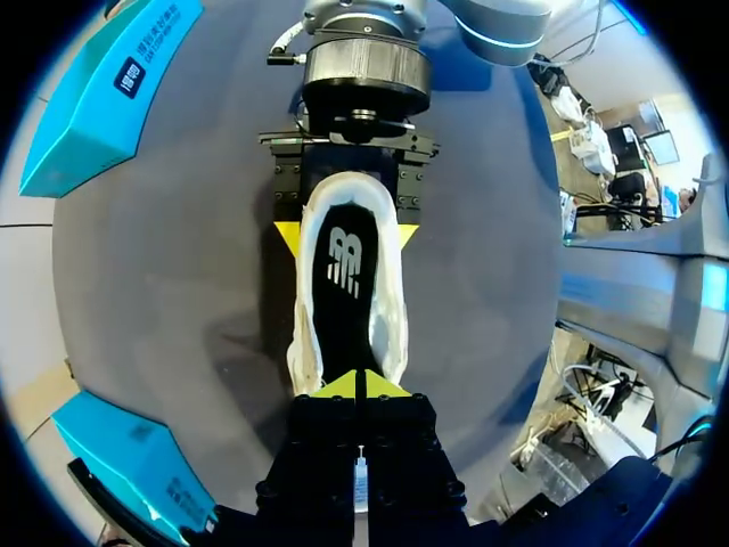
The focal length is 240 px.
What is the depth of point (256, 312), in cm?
23.9
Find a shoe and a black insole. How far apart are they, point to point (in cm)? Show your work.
Shoe: at (350, 313), depth ≈ 20.9 cm
Black insole: at (345, 256), depth ≈ 20.5 cm
Offset in the image plane ≈ 4.9 cm
Depth offset = 20.9 - 20.5 = 0.4 cm
Total distance = √(offset in the image plane² + depth offset²) = √(4.9² + 0.4²) = 4.9 cm
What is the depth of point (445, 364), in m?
0.278
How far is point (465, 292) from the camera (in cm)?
26.9
